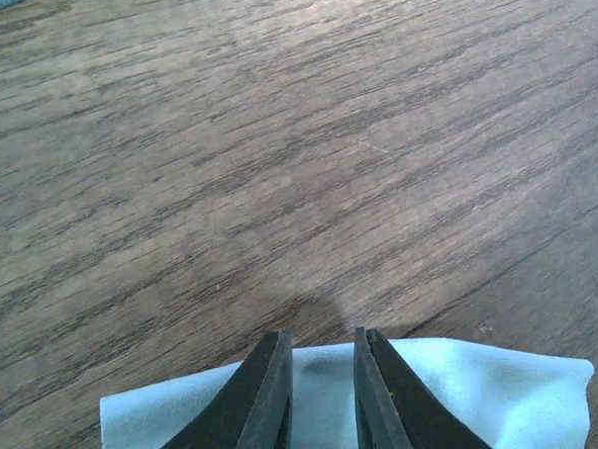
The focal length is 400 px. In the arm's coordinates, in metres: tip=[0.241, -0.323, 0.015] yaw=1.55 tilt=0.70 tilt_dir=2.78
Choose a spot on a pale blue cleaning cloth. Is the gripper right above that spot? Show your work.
Pale blue cleaning cloth: at (522, 400)
Spot straight below the gripper: (317, 351)
Error right in the image ≈ 0.058 m
Error up in the image ≈ -0.015 m
Image right, in the arm's axes = (cos(yaw), sin(yaw)) = (cos(1.55), sin(1.55)) = (0.021, 1.000)
Image up, in the arm's axes = (-sin(yaw), cos(yaw)) = (-1.000, 0.021)
Move = error right × image right + error up × image up = 0.058 × (0.021, 1.000) + (-0.015) × (-1.000, 0.021) = (0.016, 0.058) m
New position = tip + move = (0.241, -0.323) + (0.016, 0.058) = (0.257, -0.265) m
Length of the move = √(0.016² + 0.058²) = 0.060 m
Lined up (within 0.02 m)? 0.060 ≥ 0.02, so no
